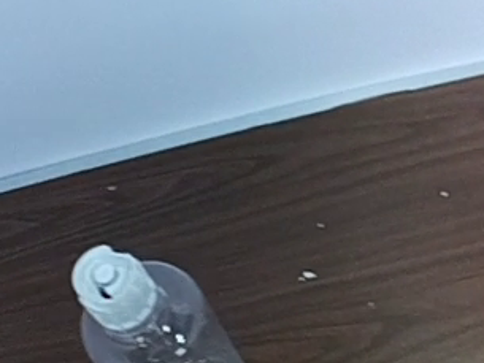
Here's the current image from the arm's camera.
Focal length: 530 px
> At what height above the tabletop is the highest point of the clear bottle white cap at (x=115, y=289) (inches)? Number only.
7.2
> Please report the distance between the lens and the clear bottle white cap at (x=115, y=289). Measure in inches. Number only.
8.4
